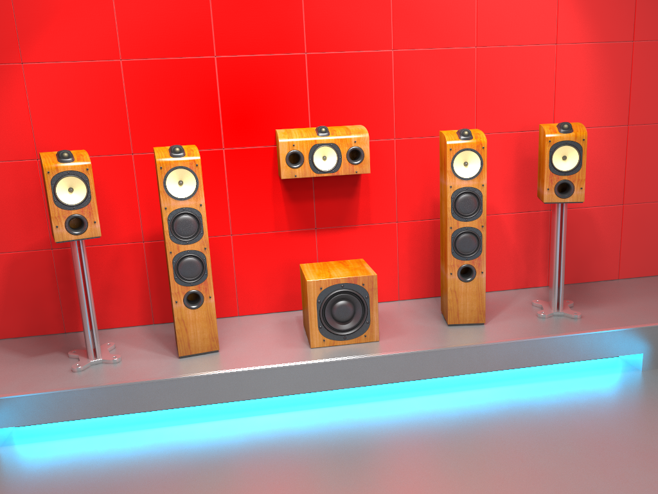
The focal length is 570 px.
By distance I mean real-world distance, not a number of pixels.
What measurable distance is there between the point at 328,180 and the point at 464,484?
1828mm

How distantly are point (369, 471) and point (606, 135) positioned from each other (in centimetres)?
258

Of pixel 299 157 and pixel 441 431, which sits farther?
pixel 299 157

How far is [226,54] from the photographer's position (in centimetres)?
313

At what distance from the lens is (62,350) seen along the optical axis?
3057 millimetres

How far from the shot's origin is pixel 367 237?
11.4 feet

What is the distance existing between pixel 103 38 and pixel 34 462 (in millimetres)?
2111

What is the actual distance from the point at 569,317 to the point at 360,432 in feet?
4.56

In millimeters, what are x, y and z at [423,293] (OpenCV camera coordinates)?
(598, 294, 3597)

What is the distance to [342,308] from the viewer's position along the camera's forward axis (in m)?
2.88

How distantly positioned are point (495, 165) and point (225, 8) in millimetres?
1812

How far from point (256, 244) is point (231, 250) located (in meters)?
0.15

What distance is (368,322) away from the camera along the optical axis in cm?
292

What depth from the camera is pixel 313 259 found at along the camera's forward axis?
344 cm

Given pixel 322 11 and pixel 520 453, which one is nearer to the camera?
pixel 520 453

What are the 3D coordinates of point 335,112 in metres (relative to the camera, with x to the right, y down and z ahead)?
(0.04, -0.77, 3.28)

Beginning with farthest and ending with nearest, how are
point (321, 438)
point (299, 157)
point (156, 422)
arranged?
point (299, 157)
point (156, 422)
point (321, 438)

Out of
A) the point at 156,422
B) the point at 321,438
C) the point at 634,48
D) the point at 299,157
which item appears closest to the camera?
the point at 321,438

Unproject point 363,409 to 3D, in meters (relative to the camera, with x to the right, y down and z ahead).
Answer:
(0.17, 0.79, 2.77)

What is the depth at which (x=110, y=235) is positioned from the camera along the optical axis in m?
3.24

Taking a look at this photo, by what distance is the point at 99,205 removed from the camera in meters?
3.19

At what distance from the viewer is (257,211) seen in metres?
3.33

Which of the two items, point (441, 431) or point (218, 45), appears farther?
point (218, 45)
